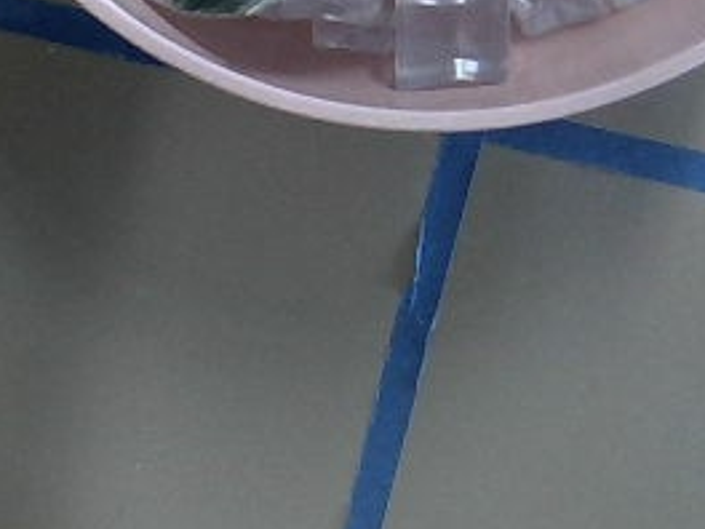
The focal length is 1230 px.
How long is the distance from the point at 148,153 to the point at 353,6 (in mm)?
75

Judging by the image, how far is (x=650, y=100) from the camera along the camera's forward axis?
1.103 ft

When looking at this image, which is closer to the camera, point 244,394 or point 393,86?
point 393,86

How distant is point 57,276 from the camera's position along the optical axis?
31.9 centimetres

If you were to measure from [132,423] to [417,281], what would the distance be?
8.4 cm

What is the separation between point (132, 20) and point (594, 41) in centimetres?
10.4

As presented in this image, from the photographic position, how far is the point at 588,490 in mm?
338

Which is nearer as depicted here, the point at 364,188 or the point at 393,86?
the point at 393,86

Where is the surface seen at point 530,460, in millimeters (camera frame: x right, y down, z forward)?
(46, 52, 336)

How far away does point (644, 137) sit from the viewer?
1.104 feet

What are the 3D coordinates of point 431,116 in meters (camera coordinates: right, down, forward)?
(0.014, -0.028, 0.240)

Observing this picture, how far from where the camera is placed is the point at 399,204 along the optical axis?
0.329 meters

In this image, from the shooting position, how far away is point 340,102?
24.4 cm

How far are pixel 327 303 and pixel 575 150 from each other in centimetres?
7.5

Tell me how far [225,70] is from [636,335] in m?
0.152

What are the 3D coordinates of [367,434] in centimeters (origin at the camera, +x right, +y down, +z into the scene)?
(0.4, 4.5, 33.0)

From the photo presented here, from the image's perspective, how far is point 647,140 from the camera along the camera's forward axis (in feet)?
1.101

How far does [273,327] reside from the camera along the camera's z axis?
32.6cm

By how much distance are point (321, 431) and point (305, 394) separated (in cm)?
1.1

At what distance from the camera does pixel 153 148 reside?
1.052ft
